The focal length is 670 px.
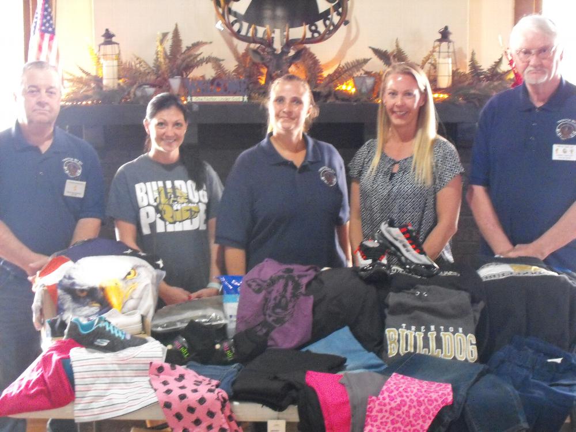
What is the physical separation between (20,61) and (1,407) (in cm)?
325

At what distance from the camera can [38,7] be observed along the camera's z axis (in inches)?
163

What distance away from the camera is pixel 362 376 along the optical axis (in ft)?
6.68

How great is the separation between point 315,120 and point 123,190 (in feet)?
5.41

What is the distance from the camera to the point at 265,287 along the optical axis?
2.31 m

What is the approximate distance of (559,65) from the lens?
2.76 meters

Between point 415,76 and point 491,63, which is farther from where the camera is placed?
point 491,63

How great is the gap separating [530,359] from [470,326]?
211mm

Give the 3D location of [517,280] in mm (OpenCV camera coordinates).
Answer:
(796, 225, 2324)

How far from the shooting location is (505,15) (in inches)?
182

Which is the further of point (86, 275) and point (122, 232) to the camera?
point (122, 232)

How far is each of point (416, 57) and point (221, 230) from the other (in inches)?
94.7

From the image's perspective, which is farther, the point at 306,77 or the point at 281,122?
the point at 306,77

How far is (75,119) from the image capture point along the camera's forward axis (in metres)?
4.27

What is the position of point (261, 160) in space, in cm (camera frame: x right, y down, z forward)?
(-11, -24, 285)

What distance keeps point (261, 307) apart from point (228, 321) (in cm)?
14

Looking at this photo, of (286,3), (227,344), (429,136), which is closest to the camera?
(227,344)

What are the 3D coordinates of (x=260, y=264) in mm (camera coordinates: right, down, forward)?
(-98, 173, 2408)

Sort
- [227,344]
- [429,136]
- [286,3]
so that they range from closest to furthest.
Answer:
1. [227,344]
2. [429,136]
3. [286,3]

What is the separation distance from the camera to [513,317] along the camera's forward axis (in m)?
2.28

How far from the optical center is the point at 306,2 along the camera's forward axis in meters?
4.36

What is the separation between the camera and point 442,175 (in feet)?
8.88

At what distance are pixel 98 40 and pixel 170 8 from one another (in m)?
0.53
